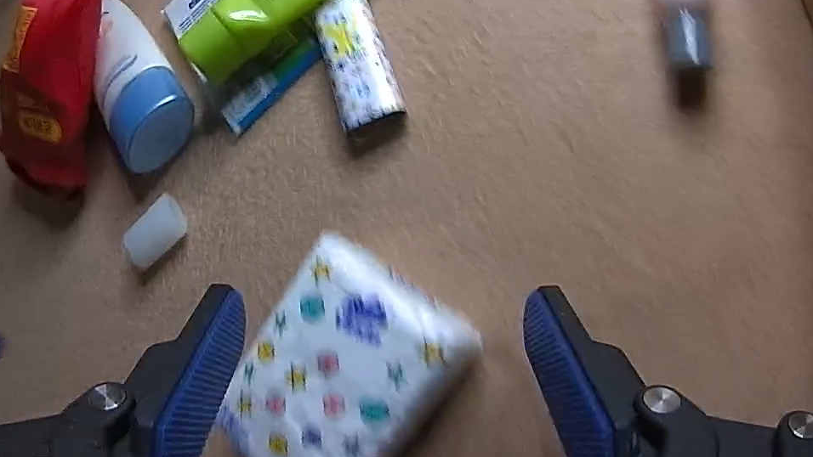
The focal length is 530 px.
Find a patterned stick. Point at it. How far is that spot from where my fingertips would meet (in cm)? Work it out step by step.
Where the fingertips would meet: at (387, 303), depth ~ 12.9 cm
Patterned stick: at (358, 57), depth ~ 19.1 cm
Ahead = object depth - fingertip depth = 19.1 - 12.9 = 6.2 cm
Right of the fingertips ~ -1.0 cm
Down from the fingertips ~ -7.4 cm
Total distance = sqrt(ahead**2 + right**2 + down**2) = sqrt(6.2**2 + (-1.0)**2 + (-7.4)**2) = 9.7 cm
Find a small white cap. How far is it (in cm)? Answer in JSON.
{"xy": [156, 229], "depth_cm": 21.0}
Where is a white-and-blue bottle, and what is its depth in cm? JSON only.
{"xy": [137, 96], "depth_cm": 21.8}
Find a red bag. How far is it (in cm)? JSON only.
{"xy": [48, 77], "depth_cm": 21.9}
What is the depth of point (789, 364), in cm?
10.7
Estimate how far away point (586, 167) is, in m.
0.154
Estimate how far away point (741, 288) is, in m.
0.122
